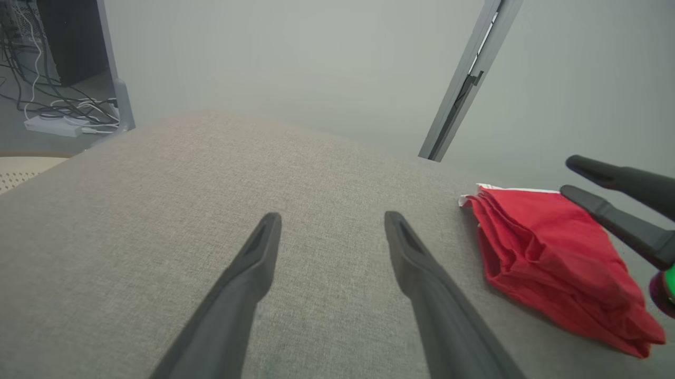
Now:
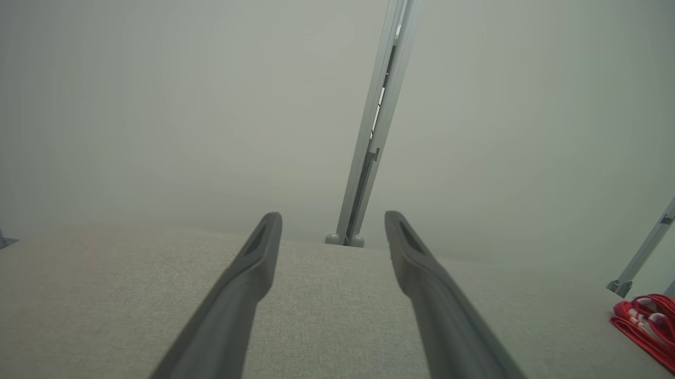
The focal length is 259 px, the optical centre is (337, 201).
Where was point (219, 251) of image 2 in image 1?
[330, 139]
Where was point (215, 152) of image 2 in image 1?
[317, 63]
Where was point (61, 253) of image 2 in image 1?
[213, 121]
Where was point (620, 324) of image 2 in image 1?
out of view
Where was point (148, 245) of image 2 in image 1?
[274, 126]
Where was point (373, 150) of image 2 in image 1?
[475, 73]
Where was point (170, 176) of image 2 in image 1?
[274, 84]
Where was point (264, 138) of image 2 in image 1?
[364, 51]
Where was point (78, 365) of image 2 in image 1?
[248, 183]
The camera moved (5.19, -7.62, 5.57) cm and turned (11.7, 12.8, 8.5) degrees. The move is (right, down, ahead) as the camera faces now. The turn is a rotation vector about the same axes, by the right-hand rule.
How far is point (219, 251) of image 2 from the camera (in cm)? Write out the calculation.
In image 1: (330, 139)
Lens distortion: small
Without the rotation = (330, 139) rotated by (-11.7, -12.8, -8.5) degrees = (266, 198)
Disparity in y = 198 - 251 = -53 px
Pixels from centre = 198 - 201 = -3 px
Depth = (focal length · move down - pixels from centre · move ahead) / disparity = (259 · (-7.62) - (-3) · 5.57) / (-53) = (-1973.58 - (-16.71)) / (-53) = -1956.87 / (-53) = 36.9 cm
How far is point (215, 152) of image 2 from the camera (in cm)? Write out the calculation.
In image 1: (317, 63)
Lens distortion: small
Without the rotation = (317, 63) rotated by (-11.7, -12.8, -8.5) degrees = (245, 128)
Disparity in x = 245 - 215 = 30 px
Pixels from centre = 245 - 337 = -92 px
Depth = (focal length · move right - pixels from centre · move ahead) / disparity = (259 · 5.19 - (-92) · 5.57) / 30 = (1344.21 - (-512.44)) / 30 = 1856.65 / 30 = 61.9 cm
